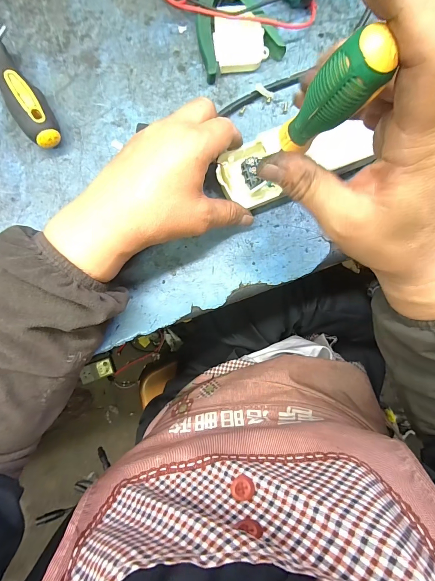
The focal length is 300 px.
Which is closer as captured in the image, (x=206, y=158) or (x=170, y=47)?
(x=206, y=158)

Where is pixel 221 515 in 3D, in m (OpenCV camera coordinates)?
(0.002, 0.141, 0.188)

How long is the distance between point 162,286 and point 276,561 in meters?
0.218

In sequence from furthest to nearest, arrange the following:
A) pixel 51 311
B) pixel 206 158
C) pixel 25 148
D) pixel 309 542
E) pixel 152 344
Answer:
1. pixel 152 344
2. pixel 25 148
3. pixel 206 158
4. pixel 51 311
5. pixel 309 542

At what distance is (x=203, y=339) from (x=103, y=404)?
30.35 inches

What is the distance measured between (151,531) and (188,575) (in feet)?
0.100

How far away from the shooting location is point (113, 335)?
0.944 feet

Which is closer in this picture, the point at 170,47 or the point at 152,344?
the point at 170,47

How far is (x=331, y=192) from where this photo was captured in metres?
0.172

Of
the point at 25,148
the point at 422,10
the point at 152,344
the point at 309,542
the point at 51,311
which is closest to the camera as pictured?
the point at 422,10

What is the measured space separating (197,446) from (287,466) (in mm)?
75

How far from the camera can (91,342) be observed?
23.6 centimetres

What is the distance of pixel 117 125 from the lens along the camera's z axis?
300 millimetres

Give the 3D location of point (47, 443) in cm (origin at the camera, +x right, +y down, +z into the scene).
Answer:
(-59.6, 53.3, 103.9)

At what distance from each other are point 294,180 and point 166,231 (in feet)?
0.330

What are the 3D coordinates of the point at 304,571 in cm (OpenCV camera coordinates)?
(3.9, 12.6, 13.5)

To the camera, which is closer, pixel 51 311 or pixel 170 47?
pixel 51 311

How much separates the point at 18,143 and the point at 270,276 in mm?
281

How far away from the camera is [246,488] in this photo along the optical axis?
20.2 centimetres

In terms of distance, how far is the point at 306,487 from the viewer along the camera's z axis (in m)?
0.189

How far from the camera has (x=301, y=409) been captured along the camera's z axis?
0.314 metres

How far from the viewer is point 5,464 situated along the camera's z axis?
0.747 ft

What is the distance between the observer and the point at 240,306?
43.0 centimetres
